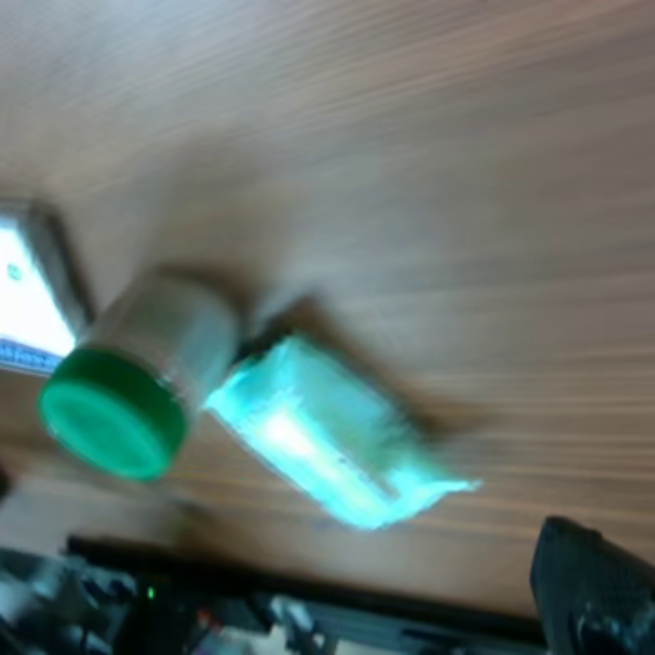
If this photo were mirrored horizontally, would the green lid appear to the left or right of the pale green plastic packet at (324, 428)? Right
If a flashlight at the green lid were aimed straight at the pale green plastic packet at (324, 428), which way across the photo would its beam point, right or left? Right
